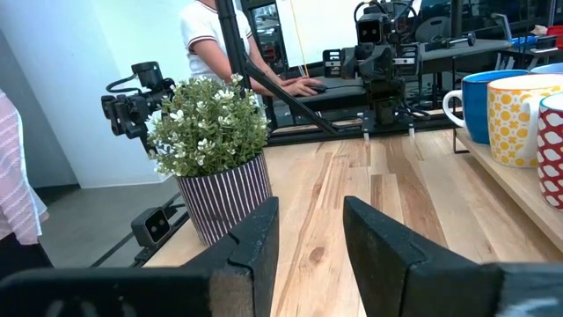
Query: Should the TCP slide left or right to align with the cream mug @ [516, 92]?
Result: right
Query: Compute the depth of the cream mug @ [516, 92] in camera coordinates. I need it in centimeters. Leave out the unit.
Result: 33.4
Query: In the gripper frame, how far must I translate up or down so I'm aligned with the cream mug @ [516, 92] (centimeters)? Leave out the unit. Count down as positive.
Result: -1.2
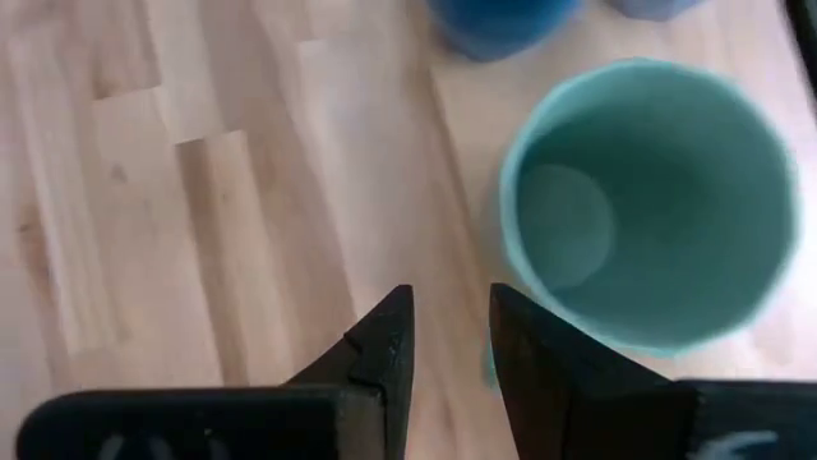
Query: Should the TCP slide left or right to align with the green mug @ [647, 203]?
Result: right
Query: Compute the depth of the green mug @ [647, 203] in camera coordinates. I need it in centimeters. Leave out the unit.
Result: 19.8
